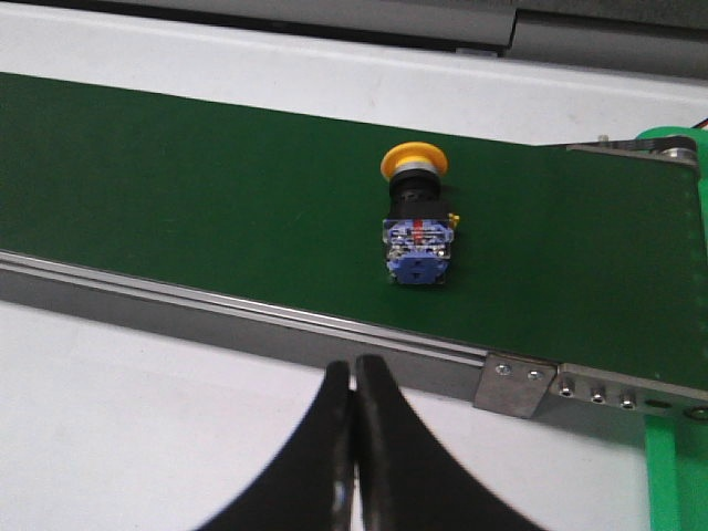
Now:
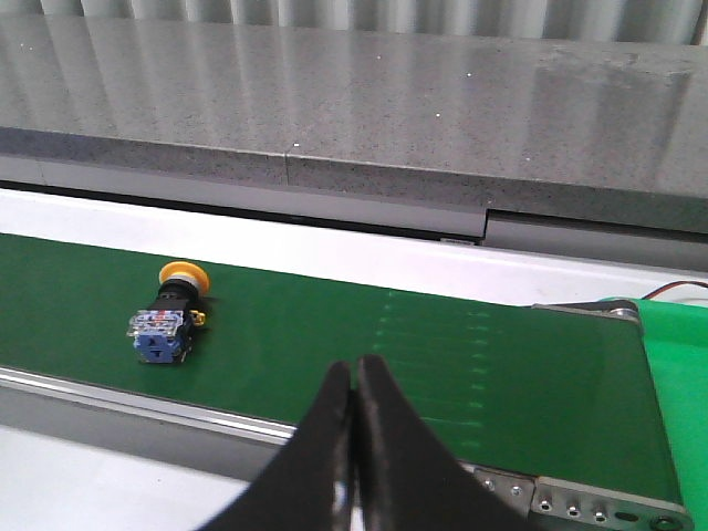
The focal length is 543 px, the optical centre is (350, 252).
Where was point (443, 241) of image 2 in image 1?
[458, 53]
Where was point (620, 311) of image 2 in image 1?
[674, 152]
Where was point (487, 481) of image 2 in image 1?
[501, 366]
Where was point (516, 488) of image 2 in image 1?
[534, 373]
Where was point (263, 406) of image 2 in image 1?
[244, 283]
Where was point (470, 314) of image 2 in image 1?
[490, 160]
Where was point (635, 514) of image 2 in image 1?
[668, 403]
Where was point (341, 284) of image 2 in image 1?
[332, 124]
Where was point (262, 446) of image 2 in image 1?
[247, 323]
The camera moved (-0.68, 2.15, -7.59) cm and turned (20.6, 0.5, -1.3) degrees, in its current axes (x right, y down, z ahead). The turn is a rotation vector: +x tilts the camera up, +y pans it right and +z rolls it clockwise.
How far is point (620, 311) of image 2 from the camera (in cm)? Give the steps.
Match in image 1: (674, 152)
Lens distortion: small
Corrected for the turn = (674, 152) rotated by (-20.6, -0.5, 1.3) degrees = (668, 357)
Parallax in x = 668 − 620 = 48 px
Pixels from centre = 668 − 350 = 318 px
Depth = (focal length × move right − pixels from centre × move ahead) ÷ parallax = (543 × (-0.68) − 318 × (-7.59)) ÷ 48 = (-369.24 − (-2413.62)) ÷ 48 = 2044.38 ÷ 48 = 42.6 cm
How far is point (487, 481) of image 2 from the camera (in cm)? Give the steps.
Match in image 1: (501, 366)
Lens distortion: small
Corrected for the turn = (501, 366) rotated by (-20.6, -0.5, 1.3) degrees = (514, 601)
Parallax in y = 601 − 481 = 120 px
Pixels from centre = 601 − 252 = 349 px
Depth = (focal length × move down − pixels from centre × move ahead) ÷ parallax = (543 × 2.15 − 349 × (-7.59)) ÷ 120 = (1167.45 − (-2648.91)) ÷ 120 = 3816.36 ÷ 120 = 31.8 cm
